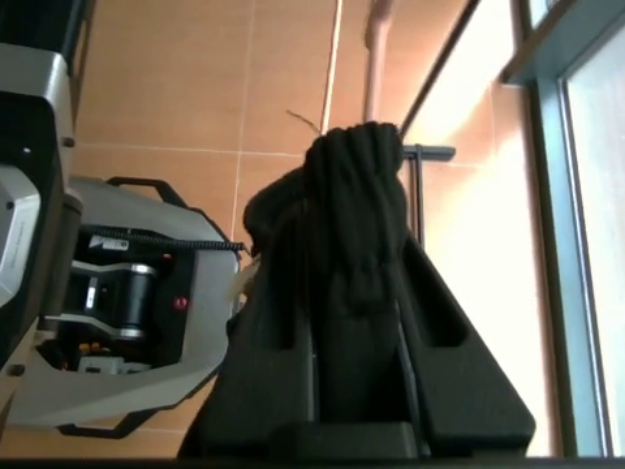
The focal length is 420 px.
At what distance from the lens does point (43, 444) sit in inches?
44.56

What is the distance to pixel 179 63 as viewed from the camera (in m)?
1.40

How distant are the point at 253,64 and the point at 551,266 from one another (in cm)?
112.8

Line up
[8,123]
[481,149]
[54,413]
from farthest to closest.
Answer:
[481,149], [54,413], [8,123]

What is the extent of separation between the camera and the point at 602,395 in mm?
1118

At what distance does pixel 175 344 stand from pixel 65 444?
51.5 cm

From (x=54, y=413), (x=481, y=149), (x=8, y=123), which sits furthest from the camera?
(x=481, y=149)

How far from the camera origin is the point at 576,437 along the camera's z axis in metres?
1.09

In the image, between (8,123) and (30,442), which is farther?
(30,442)

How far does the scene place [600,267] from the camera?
1164mm

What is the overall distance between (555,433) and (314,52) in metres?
1.37

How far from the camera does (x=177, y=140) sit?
1.34 metres

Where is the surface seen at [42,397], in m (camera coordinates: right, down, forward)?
(-0.605, 0.366, 0.914)

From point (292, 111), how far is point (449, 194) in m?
0.57

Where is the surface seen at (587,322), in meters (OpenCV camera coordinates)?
(0.766, 0.245, 1.160)

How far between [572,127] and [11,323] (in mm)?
1455

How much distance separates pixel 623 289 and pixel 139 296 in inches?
49.29

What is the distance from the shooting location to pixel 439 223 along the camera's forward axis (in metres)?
1.26

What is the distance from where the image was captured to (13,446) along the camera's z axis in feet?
3.69

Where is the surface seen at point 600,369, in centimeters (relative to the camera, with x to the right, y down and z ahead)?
(78.0, 36.5, 112.5)

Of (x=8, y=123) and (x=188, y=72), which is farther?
(x=188, y=72)

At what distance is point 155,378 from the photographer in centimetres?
93.4
